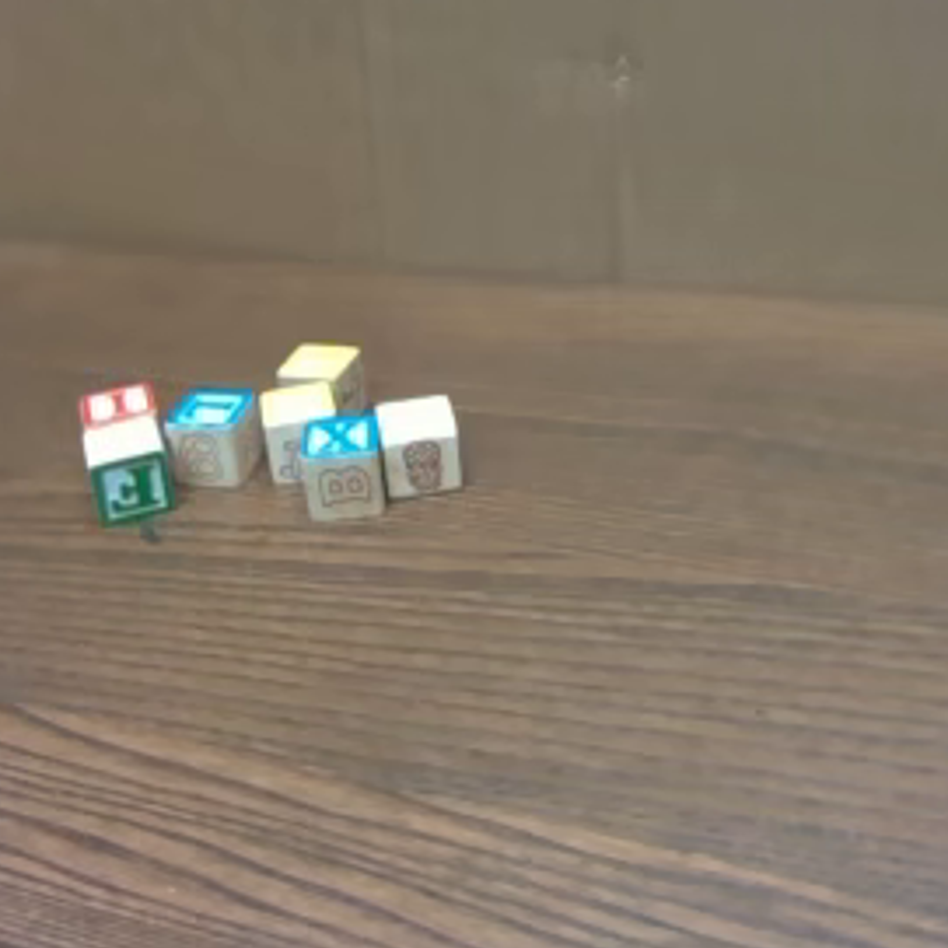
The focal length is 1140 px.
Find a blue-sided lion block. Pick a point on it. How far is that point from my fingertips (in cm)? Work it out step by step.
Where the fingertips would meet: at (518, 736), depth ≈ 9.5 cm
Blue-sided lion block: at (341, 449), depth ≈ 44.9 cm
Ahead = object depth - fingertip depth = 44.9 - 9.5 = 35.4 cm
Right of the fingertips ≈ -7.1 cm
Down from the fingertips ≈ 1.6 cm
Straight-line distance = √(ahead² + right² + down²) = √(35.4² + (-7.1)² + 1.6²) = 36.1 cm
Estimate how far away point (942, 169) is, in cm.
57.9
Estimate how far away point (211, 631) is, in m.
0.399
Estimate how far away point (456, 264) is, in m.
0.694
